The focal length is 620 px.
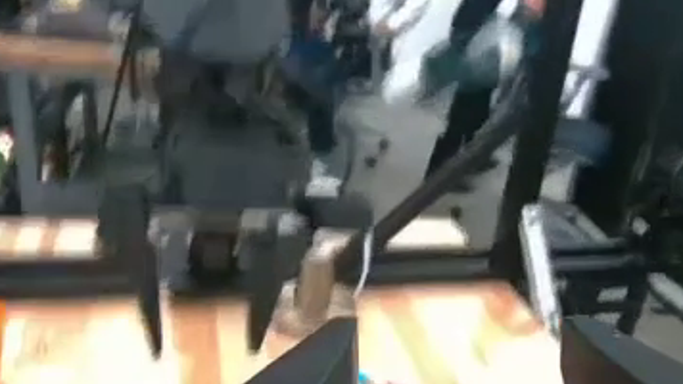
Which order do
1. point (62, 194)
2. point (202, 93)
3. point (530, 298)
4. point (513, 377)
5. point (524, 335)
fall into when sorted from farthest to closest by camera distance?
point (62, 194) > point (530, 298) > point (524, 335) > point (513, 377) > point (202, 93)

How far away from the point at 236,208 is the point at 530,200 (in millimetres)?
481

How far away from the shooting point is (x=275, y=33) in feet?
0.98

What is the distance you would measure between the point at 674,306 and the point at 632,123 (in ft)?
2.73

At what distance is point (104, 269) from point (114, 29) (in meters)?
1.44

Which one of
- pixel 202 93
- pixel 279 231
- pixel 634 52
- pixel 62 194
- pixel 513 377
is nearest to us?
pixel 202 93

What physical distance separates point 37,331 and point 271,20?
0.46 meters

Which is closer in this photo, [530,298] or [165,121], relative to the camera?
[165,121]

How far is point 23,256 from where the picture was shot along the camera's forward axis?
714 mm

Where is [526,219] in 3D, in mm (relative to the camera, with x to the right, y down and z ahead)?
(226, 34, 738)

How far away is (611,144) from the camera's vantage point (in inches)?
102.60

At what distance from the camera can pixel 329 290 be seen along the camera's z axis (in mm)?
655

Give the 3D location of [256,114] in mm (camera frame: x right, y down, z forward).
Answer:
(-42, -39, 328)

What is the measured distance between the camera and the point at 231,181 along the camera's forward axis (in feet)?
1.11

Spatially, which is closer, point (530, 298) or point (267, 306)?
point (267, 306)

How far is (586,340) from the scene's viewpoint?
91 mm

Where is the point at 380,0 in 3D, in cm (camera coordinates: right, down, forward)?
(16.6, -76.6, 256.7)

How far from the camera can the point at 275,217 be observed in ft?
1.19

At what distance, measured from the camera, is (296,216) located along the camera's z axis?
1.215 feet

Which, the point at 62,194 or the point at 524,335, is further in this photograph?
the point at 62,194

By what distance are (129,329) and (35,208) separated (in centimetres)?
156.1

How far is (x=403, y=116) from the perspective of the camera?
3.59 metres
